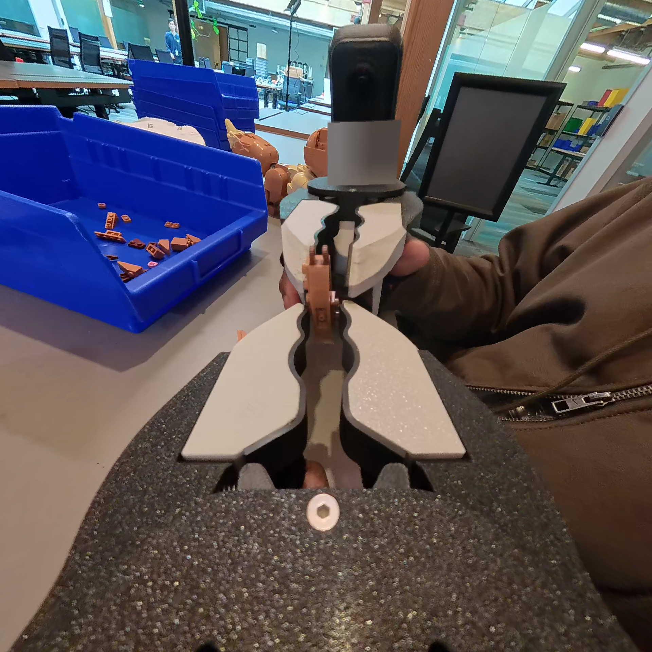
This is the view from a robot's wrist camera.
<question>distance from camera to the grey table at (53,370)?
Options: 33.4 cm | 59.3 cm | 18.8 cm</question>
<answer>18.8 cm</answer>
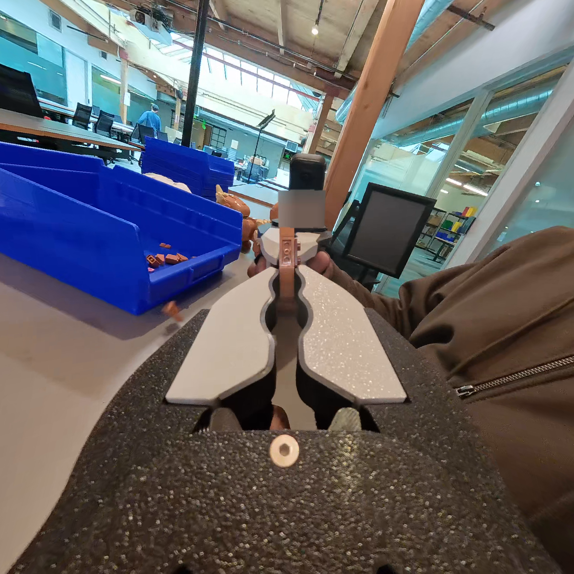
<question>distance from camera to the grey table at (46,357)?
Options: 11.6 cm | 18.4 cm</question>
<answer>18.4 cm</answer>
